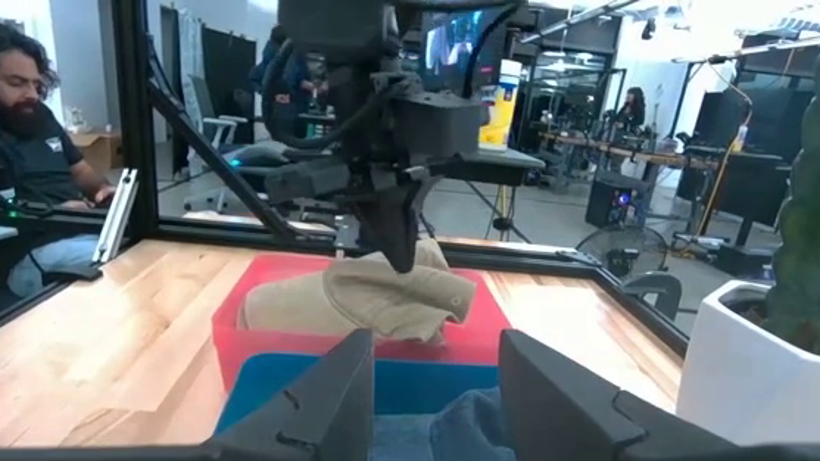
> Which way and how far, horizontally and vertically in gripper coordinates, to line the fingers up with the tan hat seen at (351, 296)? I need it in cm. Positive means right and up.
[-4.8, -10.6]
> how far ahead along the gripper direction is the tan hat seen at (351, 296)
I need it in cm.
26.5
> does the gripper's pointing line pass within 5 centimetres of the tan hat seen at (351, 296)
nope
